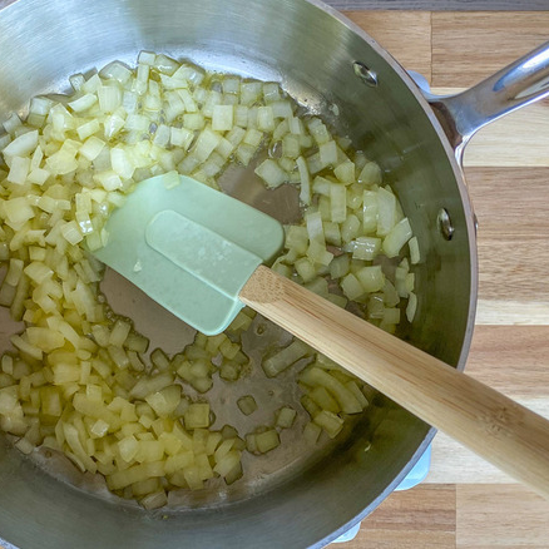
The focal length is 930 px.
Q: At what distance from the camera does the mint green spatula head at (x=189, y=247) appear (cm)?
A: It's about 40.6 centimetres away.
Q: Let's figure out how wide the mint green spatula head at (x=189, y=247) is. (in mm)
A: My estimate is 56 millimetres.
